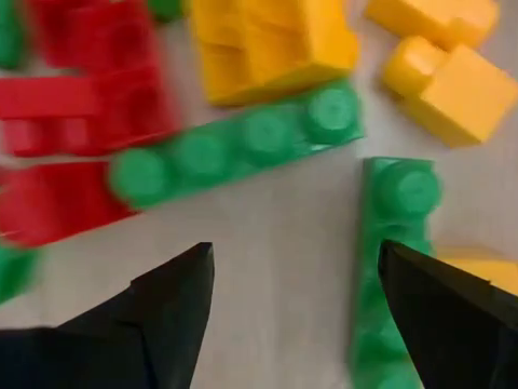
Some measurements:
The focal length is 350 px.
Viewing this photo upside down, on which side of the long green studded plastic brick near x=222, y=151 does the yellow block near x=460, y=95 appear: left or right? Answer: Left
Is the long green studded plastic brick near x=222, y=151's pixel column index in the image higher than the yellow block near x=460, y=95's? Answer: No
